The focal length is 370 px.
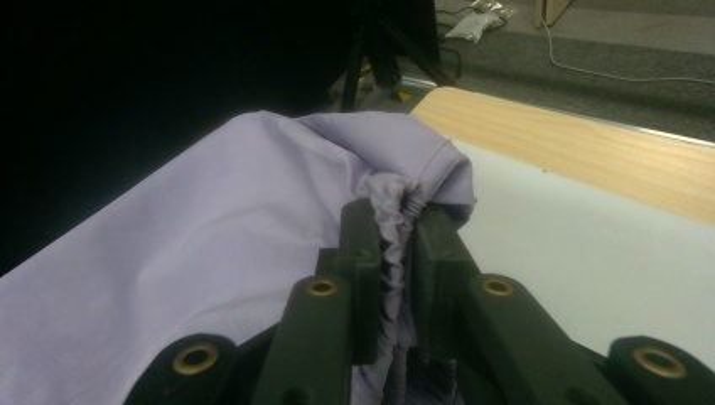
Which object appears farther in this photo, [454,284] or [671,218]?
[671,218]

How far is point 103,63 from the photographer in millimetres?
858

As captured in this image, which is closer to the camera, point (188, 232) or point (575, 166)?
point (188, 232)

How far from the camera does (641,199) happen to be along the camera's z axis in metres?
0.33

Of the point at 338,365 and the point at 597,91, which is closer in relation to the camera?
the point at 338,365

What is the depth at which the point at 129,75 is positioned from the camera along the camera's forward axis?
35.92 inches

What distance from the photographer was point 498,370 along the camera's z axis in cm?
5.5

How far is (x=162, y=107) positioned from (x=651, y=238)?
1.09 metres

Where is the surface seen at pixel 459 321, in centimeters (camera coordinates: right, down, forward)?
(2.1, 2.4, 7.4)

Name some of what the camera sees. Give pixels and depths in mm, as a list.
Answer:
- white board (591, 253): 299 mm
- garment (194, 253): 172 mm

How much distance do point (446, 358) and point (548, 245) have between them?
278 millimetres

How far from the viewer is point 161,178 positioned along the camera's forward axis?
0.644ft

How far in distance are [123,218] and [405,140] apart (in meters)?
0.15

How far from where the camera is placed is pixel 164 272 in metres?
0.17

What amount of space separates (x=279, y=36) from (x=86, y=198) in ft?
2.45

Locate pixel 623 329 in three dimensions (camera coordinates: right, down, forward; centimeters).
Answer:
(19.1, 9.2, 26.1)

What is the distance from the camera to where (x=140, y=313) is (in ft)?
0.53

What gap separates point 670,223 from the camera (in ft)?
0.96
